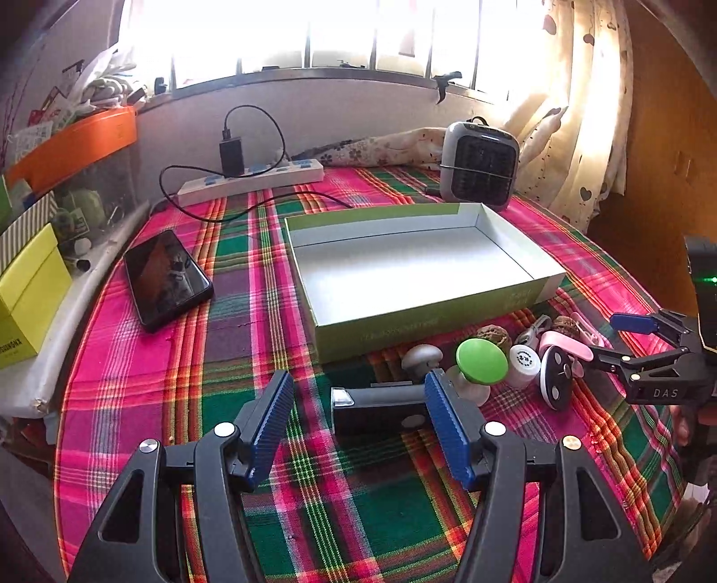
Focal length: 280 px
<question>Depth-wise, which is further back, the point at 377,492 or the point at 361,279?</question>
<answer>The point at 361,279</answer>
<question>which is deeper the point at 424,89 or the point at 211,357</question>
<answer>The point at 424,89</answer>
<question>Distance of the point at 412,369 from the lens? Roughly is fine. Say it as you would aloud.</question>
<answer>Sixteen centimetres</answer>
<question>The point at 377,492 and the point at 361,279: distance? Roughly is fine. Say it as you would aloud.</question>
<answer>Seventeen centimetres</answer>
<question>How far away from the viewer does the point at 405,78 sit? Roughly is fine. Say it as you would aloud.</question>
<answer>Forty-six centimetres</answer>
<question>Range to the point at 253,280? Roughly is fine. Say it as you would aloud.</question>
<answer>Twenty-four centimetres</answer>
